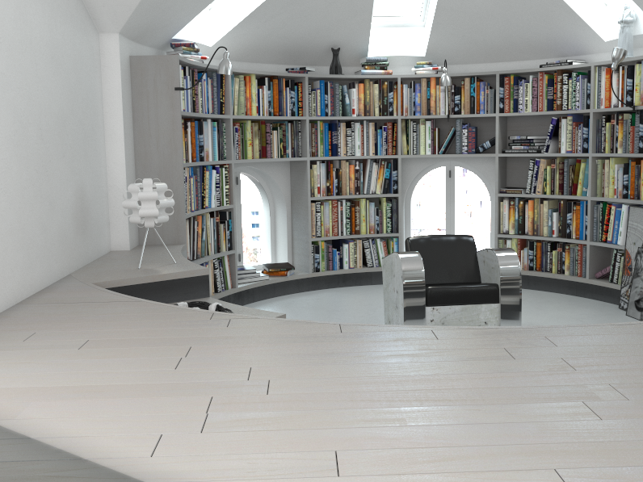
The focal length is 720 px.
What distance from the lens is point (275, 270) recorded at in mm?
6708

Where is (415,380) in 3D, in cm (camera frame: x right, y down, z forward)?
(28, 42, 216)

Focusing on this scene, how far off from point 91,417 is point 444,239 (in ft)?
12.3

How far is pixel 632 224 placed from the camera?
5.78 metres

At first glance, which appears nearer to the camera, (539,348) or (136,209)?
(539,348)

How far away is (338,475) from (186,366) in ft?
3.00

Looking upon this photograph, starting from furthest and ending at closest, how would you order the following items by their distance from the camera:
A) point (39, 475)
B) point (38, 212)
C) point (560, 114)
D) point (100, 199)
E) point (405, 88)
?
point (405, 88)
point (560, 114)
point (100, 199)
point (38, 212)
point (39, 475)

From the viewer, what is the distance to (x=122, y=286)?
3923mm

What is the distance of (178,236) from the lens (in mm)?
5263

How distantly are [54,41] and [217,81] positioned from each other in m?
2.16

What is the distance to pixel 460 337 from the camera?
262cm

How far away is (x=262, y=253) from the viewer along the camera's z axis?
2826 centimetres

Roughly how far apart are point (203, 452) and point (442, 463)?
552mm

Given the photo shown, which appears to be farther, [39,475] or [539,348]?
[539,348]

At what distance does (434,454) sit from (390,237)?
5729 millimetres

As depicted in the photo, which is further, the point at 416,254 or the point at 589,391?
the point at 416,254

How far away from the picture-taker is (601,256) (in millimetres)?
6377

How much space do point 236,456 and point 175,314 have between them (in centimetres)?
148

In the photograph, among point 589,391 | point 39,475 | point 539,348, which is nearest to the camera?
point 39,475

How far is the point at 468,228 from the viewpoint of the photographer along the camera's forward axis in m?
32.1

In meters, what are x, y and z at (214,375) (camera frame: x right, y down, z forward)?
(-0.33, 0.42, 2.25)

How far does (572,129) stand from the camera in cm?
638

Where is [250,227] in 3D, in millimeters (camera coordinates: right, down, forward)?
(-2735, -535, 27751)
